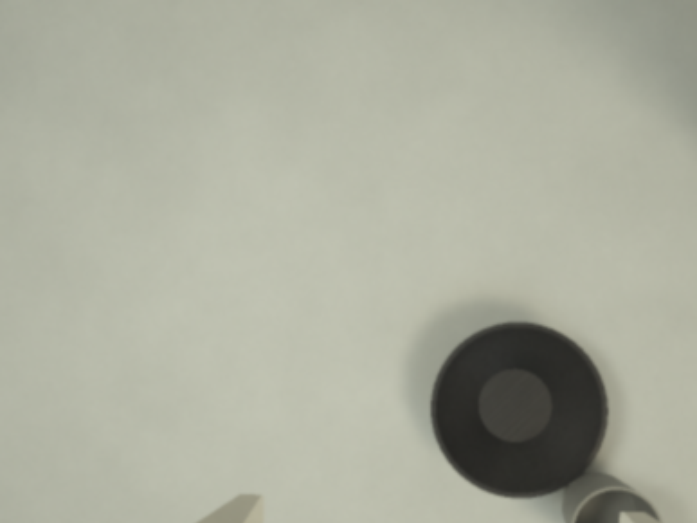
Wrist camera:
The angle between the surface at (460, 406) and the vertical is 48 degrees.
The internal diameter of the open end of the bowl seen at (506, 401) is 105 mm.
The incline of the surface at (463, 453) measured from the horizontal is 44 degrees.
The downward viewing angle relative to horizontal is 77 degrees.
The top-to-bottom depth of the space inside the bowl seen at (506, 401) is 26 mm.
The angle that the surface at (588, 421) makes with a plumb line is 46 degrees.
